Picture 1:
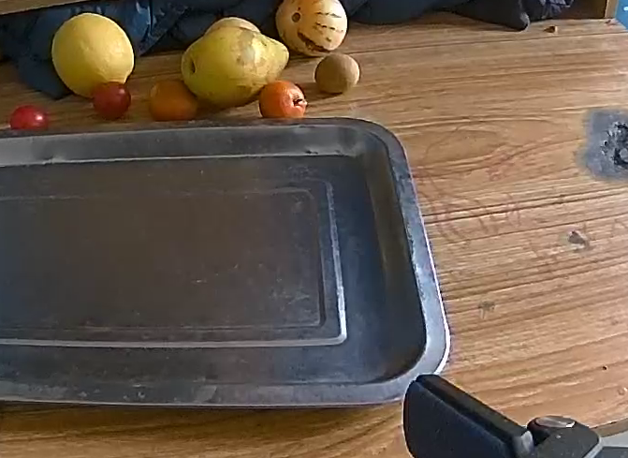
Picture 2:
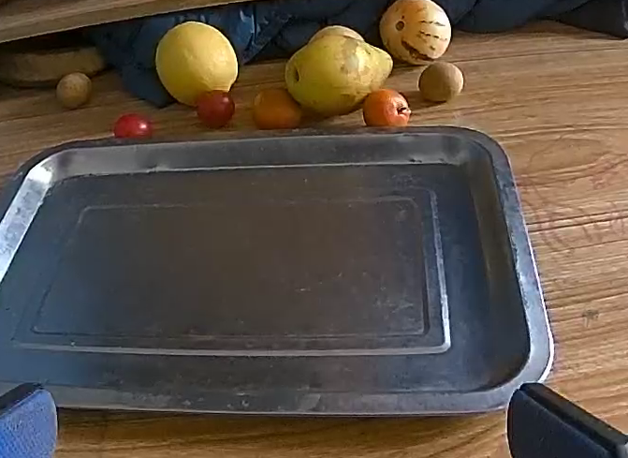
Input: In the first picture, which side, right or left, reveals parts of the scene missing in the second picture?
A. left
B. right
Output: B.
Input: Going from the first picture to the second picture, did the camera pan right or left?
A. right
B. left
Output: B.
